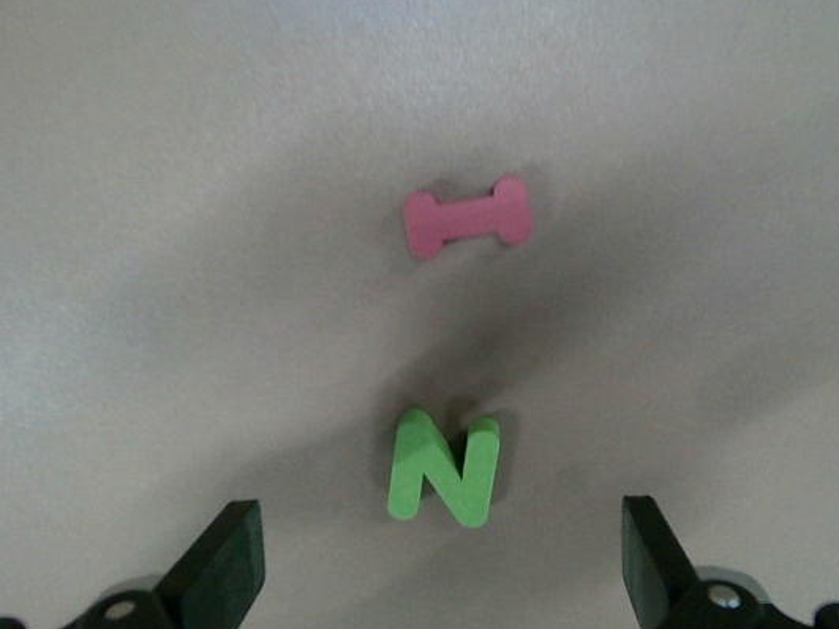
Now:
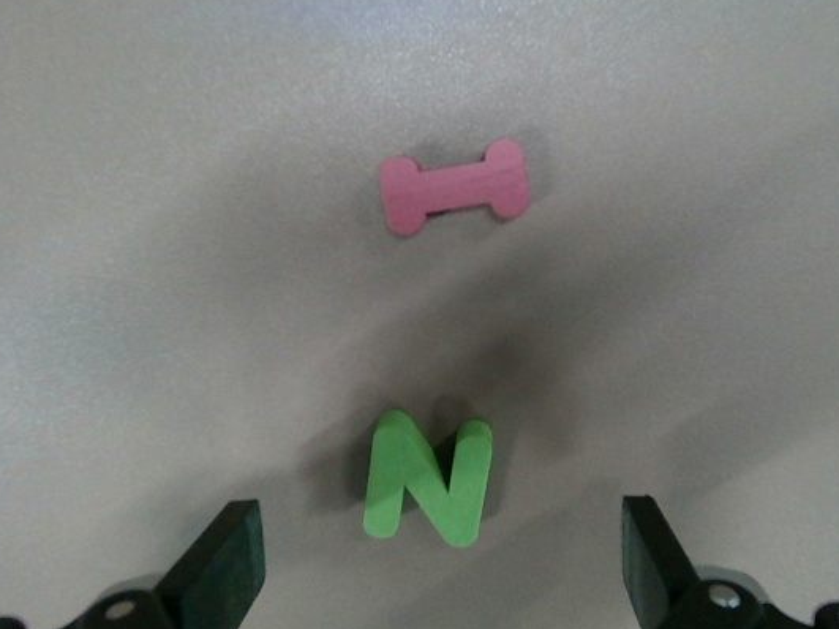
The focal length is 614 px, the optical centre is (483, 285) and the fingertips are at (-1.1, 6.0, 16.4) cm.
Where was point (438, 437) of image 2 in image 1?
[452, 432]
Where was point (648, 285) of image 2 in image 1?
[643, 289]
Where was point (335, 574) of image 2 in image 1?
[360, 551]
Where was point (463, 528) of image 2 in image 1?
[475, 511]
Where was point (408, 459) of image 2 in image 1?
[426, 451]
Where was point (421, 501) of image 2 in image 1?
[437, 488]
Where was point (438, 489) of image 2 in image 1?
[453, 477]
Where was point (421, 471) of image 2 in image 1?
[437, 462]
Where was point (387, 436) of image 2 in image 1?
[408, 432]
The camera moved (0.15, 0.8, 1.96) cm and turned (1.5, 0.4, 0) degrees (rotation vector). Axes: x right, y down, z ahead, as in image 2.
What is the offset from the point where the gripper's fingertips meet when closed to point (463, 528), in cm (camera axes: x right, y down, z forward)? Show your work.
Same point in image 1: (475, 511)
Lens distortion: small
Without the rotation = (475, 511) rotated by (-1.5, -0.4, 0) degrees = (471, 529)
Parallax in x = 471 − 463 = 8 px, too small to triangulate
Depth by eye ≈ 15.4 cm
Right of the camera = (x − centre x) × depth / focal length = (463 − 483) × 15.4 / 614 = -0.5 cm
Down from the camera = (y − centre y) × depth / focal length = (528 − 285) × 15.4 / 614 = 6.1 cm
Offset = (right, down, depth) − fingertips = (-0.5, 6.1, 15.4) − (-1.1, 6.0, 16.4) = (0.6, 0.1, -1.0) cm
Between the fingers? yes
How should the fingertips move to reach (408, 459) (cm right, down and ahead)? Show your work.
Same point in image 1: (426, 451)
Lens distortion: small, but the shift is too small to rely on once the turn is undone
Depth by eye ≈ 14.9 cm
Right of the camera = (x − centre x) × depth / focal length = (408 − 483) × 14.9 / 614 = -1.8 cm
Down from the camera = (y − centre y) × depth / focal length = (459 − 285) × 14.9 / 614 = 4.2 cm
Offset = (right, down, depth) − fingertips = (-1.8, 4.2, 14.9) − (-1.1, 6.0, 16.4) = (-0.7, -1.8, -1.5) cm
Between the fingers? no
